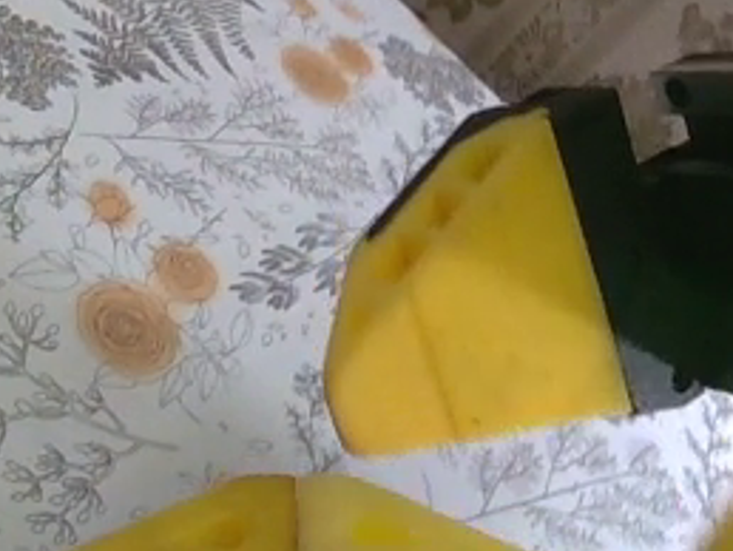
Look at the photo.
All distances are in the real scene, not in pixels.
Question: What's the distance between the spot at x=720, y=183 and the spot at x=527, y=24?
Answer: 52.3 cm.

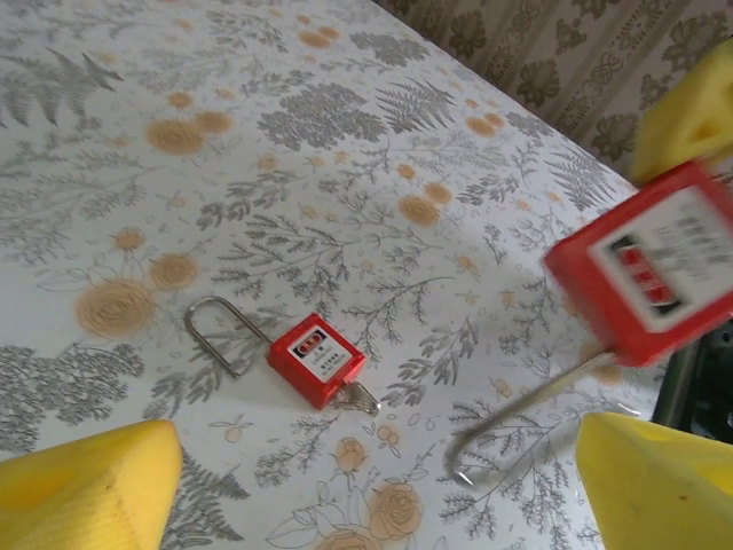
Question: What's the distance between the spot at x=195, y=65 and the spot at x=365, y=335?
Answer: 33.5 cm.

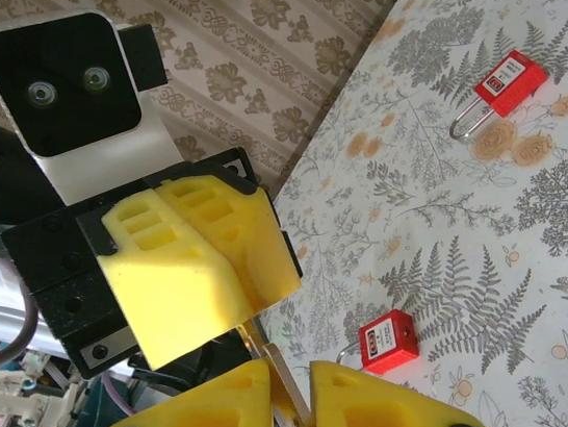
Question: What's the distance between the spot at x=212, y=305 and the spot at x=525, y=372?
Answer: 24.0 cm.

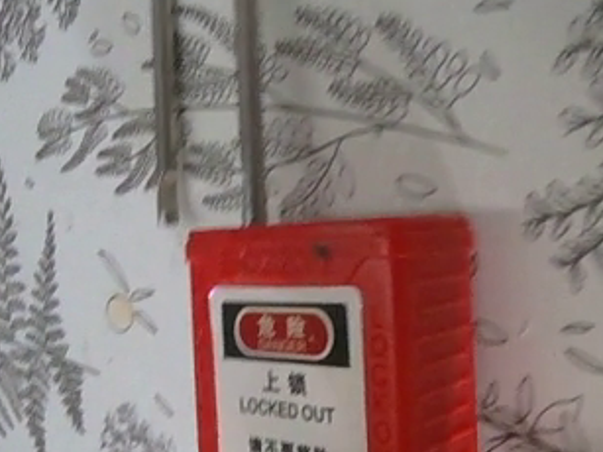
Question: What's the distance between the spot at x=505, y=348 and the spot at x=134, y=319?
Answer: 8.1 cm.

